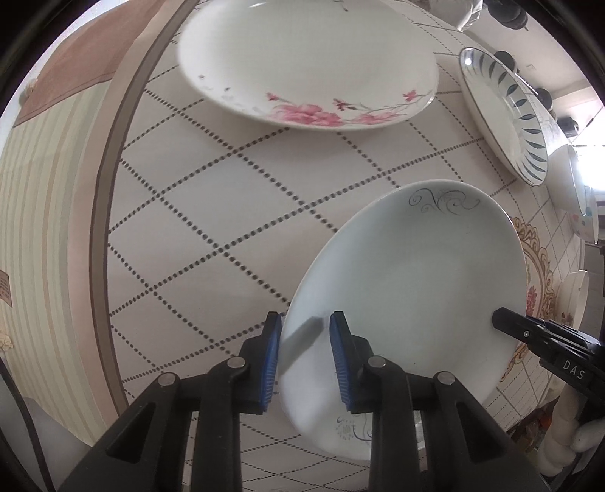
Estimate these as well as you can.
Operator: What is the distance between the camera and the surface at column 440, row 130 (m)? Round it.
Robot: 0.18 metres
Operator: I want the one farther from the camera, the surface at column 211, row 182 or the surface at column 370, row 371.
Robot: the surface at column 211, row 182
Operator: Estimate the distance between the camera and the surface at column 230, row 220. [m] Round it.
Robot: 0.16 metres
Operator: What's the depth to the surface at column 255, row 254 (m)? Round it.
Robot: 0.17 metres
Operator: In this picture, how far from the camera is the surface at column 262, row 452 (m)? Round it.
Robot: 0.18 metres
